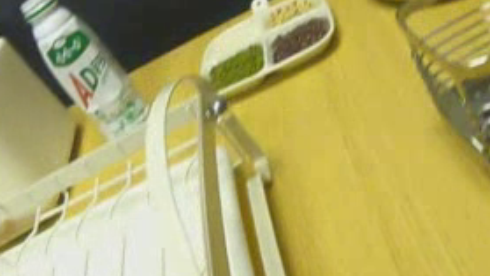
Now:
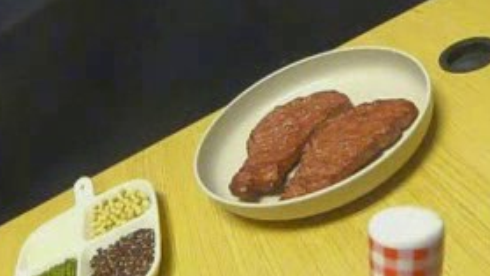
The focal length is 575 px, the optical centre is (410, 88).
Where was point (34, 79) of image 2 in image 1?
out of view
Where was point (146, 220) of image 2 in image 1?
[318, 12]
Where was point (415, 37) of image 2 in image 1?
out of view
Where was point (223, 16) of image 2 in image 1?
out of view
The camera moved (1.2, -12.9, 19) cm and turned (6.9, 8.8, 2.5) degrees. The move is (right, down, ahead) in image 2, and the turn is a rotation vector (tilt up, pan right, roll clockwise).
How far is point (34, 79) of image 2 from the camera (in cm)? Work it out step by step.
Same point in image 1: out of view, so can't triangulate
Estimated depth ≈ 56.4 cm
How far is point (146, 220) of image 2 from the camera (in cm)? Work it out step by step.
Same point in image 1: (318, 12)
Lens distortion: too large to triangulate
Estimated depth ≈ 39.3 cm
